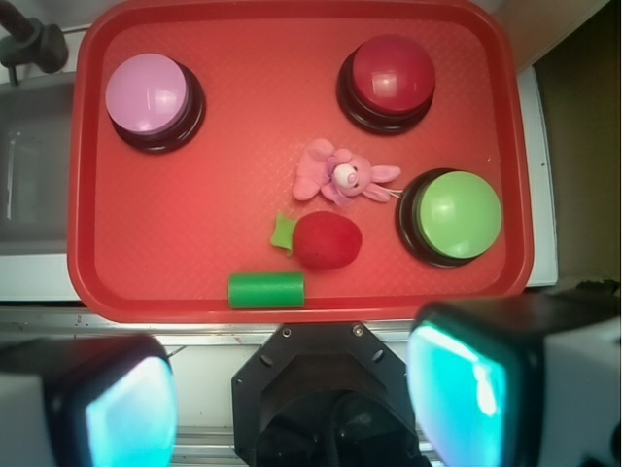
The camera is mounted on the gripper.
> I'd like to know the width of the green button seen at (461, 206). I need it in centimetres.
My estimate is 6.8 centimetres.
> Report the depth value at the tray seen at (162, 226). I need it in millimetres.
Roughly 281 millimetres.
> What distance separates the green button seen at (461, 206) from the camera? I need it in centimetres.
25.2 centimetres from the camera.
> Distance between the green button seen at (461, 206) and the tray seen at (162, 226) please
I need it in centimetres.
Best guess: 25.1 centimetres.
